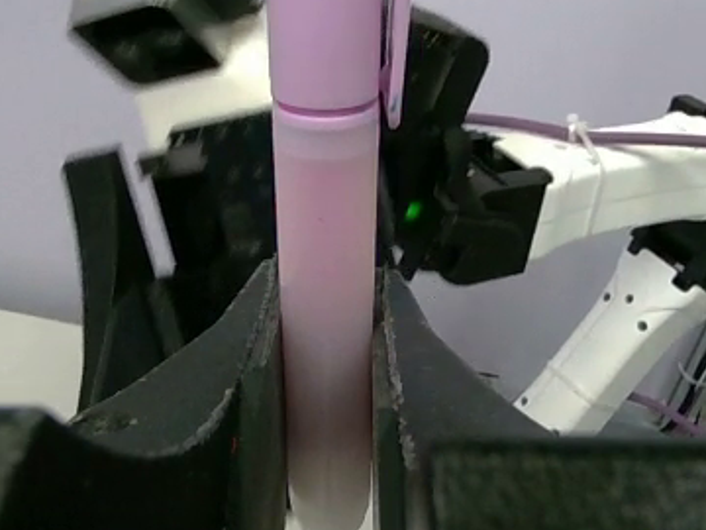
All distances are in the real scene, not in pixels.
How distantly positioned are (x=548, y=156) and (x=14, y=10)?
58.8 centimetres

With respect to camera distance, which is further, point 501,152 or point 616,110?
point 616,110

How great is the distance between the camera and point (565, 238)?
1.385ft

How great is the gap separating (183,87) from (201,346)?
19.8 cm

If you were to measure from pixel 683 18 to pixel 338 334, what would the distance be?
0.733 metres

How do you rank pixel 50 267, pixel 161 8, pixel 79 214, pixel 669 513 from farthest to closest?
pixel 50 267
pixel 79 214
pixel 161 8
pixel 669 513

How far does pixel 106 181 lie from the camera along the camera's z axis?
0.882 feet

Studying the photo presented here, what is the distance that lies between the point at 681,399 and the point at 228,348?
88.1 cm

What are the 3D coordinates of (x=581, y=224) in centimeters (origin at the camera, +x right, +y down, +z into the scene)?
(12.7, -2.3, 42.5)

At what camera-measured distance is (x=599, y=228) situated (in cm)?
43.8

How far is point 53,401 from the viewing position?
0.778 meters

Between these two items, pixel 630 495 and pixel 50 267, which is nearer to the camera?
pixel 630 495

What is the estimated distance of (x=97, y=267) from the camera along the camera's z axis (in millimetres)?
263

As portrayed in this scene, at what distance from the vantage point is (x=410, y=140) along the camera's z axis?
34.3cm

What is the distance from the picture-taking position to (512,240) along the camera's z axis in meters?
0.380

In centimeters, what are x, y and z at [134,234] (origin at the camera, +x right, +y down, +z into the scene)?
(-7.7, -1.1, 27.2)

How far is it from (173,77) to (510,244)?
0.186m

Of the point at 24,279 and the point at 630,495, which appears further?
the point at 24,279

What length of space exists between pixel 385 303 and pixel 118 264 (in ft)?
0.533

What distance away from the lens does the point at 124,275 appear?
0.263m

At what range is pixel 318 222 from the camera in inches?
4.15

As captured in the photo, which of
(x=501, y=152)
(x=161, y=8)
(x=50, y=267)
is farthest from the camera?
(x=50, y=267)

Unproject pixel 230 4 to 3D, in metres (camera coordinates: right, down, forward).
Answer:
(-0.043, -0.090, 0.261)
